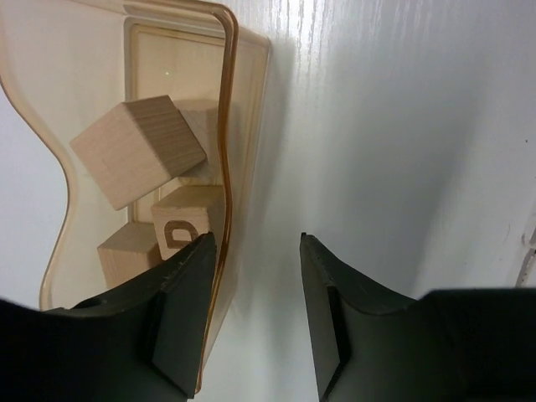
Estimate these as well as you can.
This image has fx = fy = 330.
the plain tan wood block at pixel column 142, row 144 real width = 0.041 metres.
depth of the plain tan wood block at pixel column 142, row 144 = 0.110 metres.
